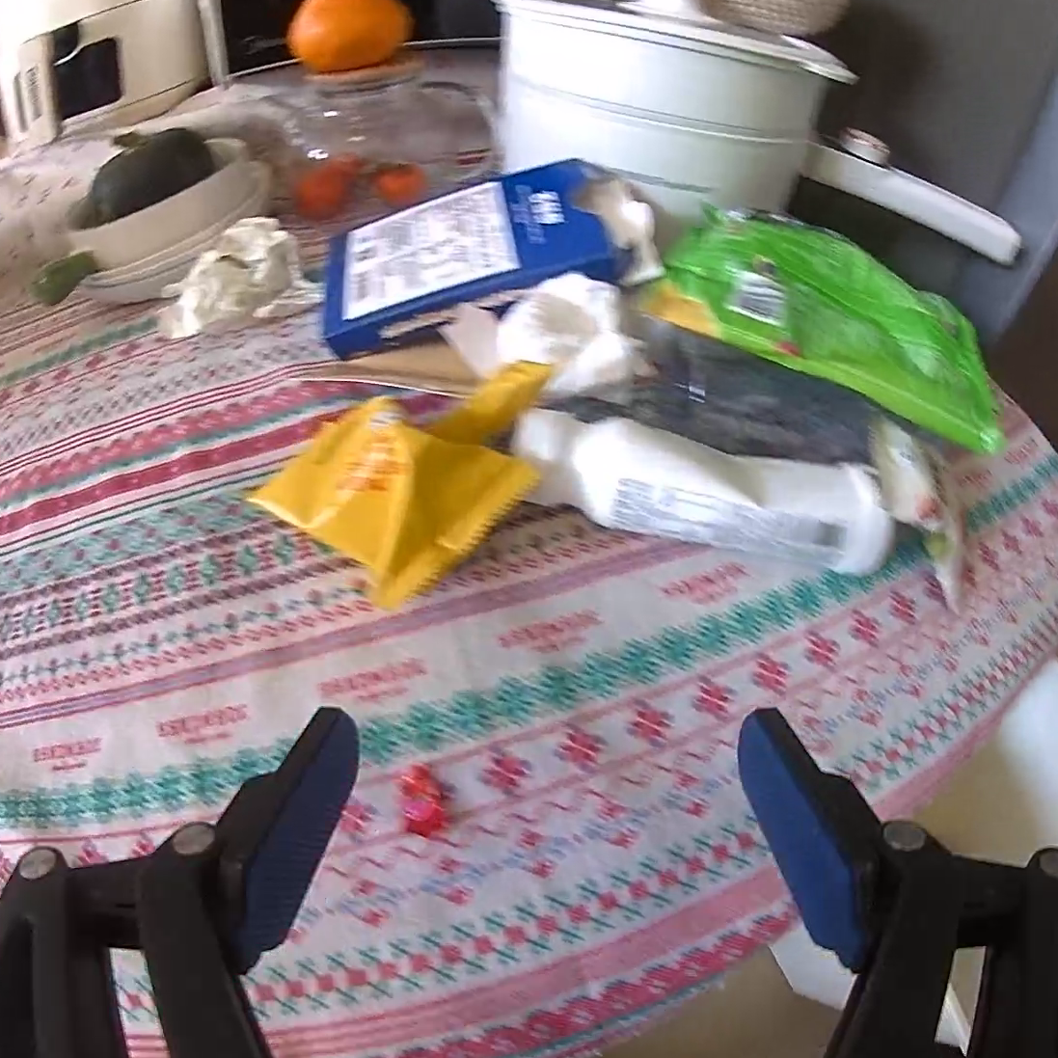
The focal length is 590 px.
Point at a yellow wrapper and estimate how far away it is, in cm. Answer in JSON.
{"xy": [403, 498], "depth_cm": 19.8}
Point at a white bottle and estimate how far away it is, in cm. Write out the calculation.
Pixel: (633, 476)
Edges: (692, 541), (711, 448)
Size in pixels = √((711 - 692)² + (541 - 448)²) = 95 px
Physical size ≈ 3.9 cm
Depth = focal length × physical size / size in pixels = 590 × 3.9 / 95 = 24.2 cm
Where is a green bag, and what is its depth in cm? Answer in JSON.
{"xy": [794, 293], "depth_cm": 24.9}
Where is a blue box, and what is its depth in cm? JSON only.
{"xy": [477, 246], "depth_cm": 27.5}
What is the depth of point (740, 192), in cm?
30.6
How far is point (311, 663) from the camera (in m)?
0.21
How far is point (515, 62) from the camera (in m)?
0.27
